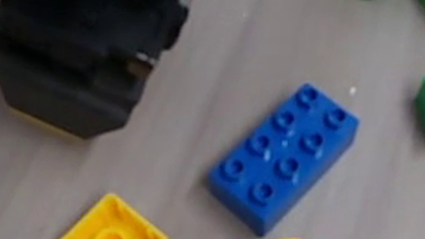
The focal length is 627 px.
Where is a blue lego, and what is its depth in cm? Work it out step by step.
Location: (282, 157)
Edge pixels: (255, 127), (314, 184)
Size in the image = √((314 - 255)² + (184 - 127)²) = 82 px
Real size ≈ 3.5 cm
Distance = focal length · real size / size in the image = 627 · 3.5 / 82 = 26.8 cm
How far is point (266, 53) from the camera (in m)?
0.312
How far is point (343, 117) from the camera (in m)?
0.263
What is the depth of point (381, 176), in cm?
26.4
